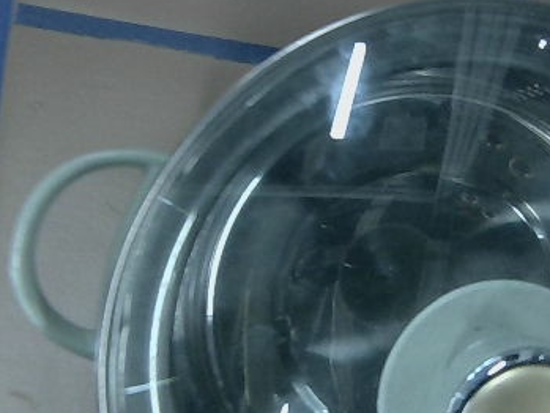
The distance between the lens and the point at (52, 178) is 10.2 inches.
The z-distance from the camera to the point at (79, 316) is 14.7 inches.
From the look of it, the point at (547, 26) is 9.3 inches from the camera.
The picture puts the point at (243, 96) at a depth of 9.2 inches.
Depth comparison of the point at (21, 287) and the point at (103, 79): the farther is the point at (103, 79).
